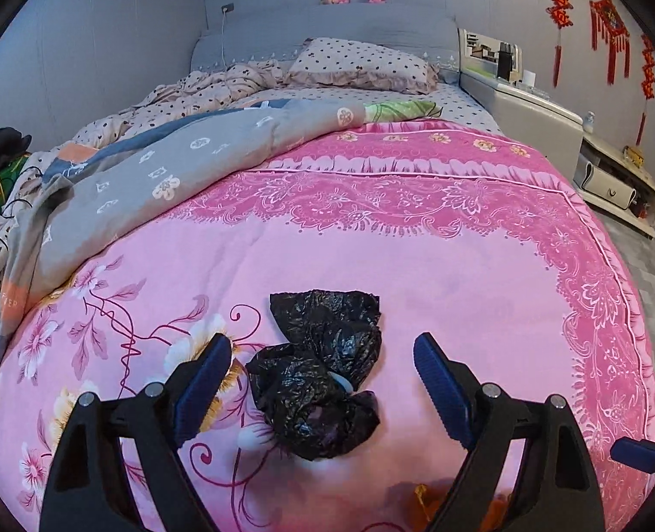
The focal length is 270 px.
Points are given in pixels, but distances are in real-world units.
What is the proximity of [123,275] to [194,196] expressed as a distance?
6.53 inches

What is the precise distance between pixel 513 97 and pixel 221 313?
43.76 inches

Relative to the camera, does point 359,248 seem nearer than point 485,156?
Yes

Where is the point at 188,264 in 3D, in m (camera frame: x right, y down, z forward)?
(-0.144, -0.002, 0.247)

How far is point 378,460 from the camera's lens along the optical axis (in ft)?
0.409

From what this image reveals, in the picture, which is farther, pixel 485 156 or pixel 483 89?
pixel 483 89

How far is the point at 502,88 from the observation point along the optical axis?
65.1cm

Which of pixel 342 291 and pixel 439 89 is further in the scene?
pixel 439 89

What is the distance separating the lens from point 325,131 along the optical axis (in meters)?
0.459

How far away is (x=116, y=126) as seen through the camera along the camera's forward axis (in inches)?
26.67

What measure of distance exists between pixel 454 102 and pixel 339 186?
908mm

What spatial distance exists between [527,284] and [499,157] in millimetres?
289

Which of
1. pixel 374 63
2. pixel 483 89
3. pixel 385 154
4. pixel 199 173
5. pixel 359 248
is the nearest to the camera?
pixel 359 248

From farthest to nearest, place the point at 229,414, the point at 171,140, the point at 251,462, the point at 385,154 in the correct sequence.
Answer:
the point at 171,140 → the point at 385,154 → the point at 229,414 → the point at 251,462

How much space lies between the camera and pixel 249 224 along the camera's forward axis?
0.938 ft

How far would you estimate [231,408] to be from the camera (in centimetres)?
14.8

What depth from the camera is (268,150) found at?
1.321 ft

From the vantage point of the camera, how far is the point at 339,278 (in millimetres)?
223

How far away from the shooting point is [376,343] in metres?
0.157

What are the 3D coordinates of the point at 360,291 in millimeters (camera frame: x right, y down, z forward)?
(27, 20, 211)

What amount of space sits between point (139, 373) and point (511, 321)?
1.000ft

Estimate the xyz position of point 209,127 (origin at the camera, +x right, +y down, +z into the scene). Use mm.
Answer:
(-259, -306, 485)

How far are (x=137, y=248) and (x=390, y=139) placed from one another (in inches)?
17.33
